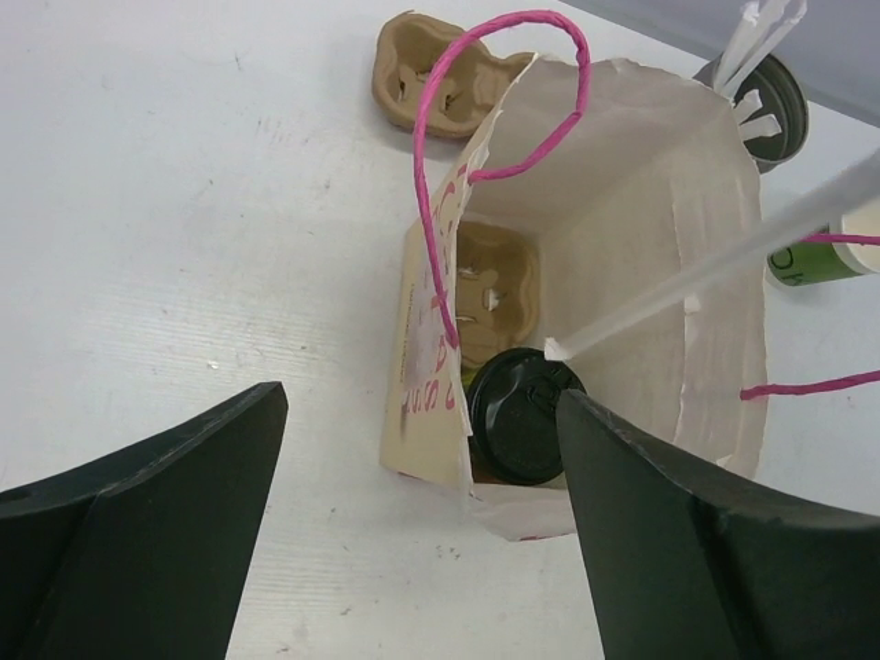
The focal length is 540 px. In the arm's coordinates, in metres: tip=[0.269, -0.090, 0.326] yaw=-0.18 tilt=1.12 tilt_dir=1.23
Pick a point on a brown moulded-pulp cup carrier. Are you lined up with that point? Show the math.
Brown moulded-pulp cup carrier: at (488, 289)
Going straight down, the gripper lands at: (312, 429)
Error right in the image ≈ 0.154 m
Error up in the image ≈ 0.133 m
Image right, in the arm's axes = (cos(yaw), sin(yaw)) = (cos(-0.18), sin(-0.18)) = (0.984, -0.179)
Image up, in the arm's axes = (-sin(yaw), cos(yaw)) = (0.179, 0.984)
Move = error right × image right + error up × image up = 0.154 × (0.984, -0.179) + 0.133 × (0.179, 0.984) = (0.175, 0.103) m
Goal = tip + move = (0.269, -0.090) + (0.175, 0.103) = (0.444, 0.013) m
Distance to move = √(0.175² + 0.103²) = 0.203 m
Lined up (within 0.02 m)? 0.203 ≥ 0.02, so no
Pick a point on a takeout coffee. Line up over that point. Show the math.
Takeout coffee: at (516, 433)
Going straight down, the gripper lands at: (312, 429)
Error right in the image ≈ 0.115 m
Error up in the image ≈ -0.003 m
Image right, in the arm's axes = (cos(yaw), sin(yaw)) = (cos(-0.18), sin(-0.18)) = (0.984, -0.179)
Image up, in the arm's axes = (-sin(yaw), cos(yaw)) = (0.179, 0.984)
Move = error right × image right + error up × image up = 0.115 × (0.984, -0.179) + (-0.003) × (0.179, 0.984) = (0.113, -0.024) m
Goal = tip + move = (0.269, -0.090) + (0.113, -0.024) = (0.382, -0.114) m
Distance to move = √(0.113² + (-0.024)²) = 0.116 m
Already lined up (within 0.02 m)? 0.116 ≥ 0.02, so no
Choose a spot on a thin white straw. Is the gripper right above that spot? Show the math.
Thin white straw: at (688, 275)
Going straight down, the gripper lands at: (312, 429)
Error right in the image ≈ 0.181 m
Error up in the image ≈ 0.084 m
Image right, in the arm's axes = (cos(yaw), sin(yaw)) = (cos(-0.18), sin(-0.18)) = (0.984, -0.179)
Image up, in the arm's axes = (-sin(yaw), cos(yaw)) = (0.179, 0.984)
Move = error right × image right + error up × image up = 0.181 × (0.984, -0.179) + 0.084 × (0.179, 0.984) = (0.193, 0.050) m
Goal = tip + move = (0.269, -0.090) + (0.193, 0.050) = (0.462, -0.040) m
Distance to move = √(0.193² + 0.050²) = 0.199 m
Lined up (within 0.02 m)? 0.199 ≥ 0.02, so no
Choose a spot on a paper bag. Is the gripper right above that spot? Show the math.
Paper bag: at (660, 206)
Going straight down, the gripper lands at: (312, 429)
Error right in the image ≈ 0.179 m
Error up in the image ≈ 0.131 m
Image right, in the arm's axes = (cos(yaw), sin(yaw)) = (cos(-0.18), sin(-0.18)) = (0.984, -0.179)
Image up, in the arm's axes = (-sin(yaw), cos(yaw)) = (0.179, 0.984)
Move = error right × image right + error up × image up = 0.179 × (0.984, -0.179) + 0.131 × (0.179, 0.984) = (0.200, 0.097) m
Goal = tip + move = (0.269, -0.090) + (0.200, 0.097) = (0.469, 0.007) m
Distance to move = √(0.200² + 0.097²) = 0.222 m
Lined up (within 0.02 m)? 0.222 ≥ 0.02, so no
